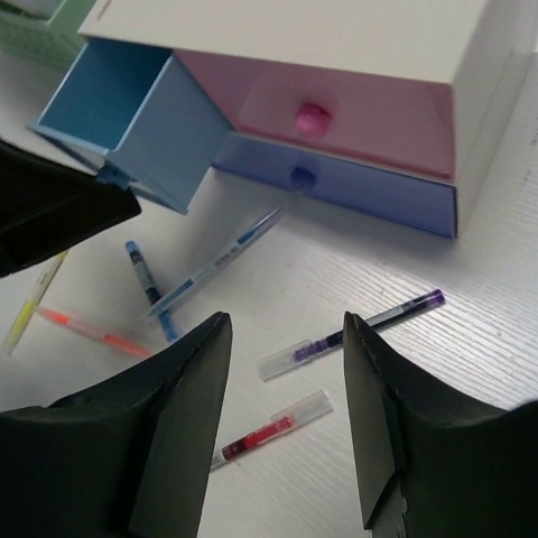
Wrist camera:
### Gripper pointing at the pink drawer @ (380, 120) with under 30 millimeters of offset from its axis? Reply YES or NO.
NO.

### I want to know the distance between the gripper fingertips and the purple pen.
Around 166 millimeters.

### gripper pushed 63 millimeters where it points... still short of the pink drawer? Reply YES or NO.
YES.

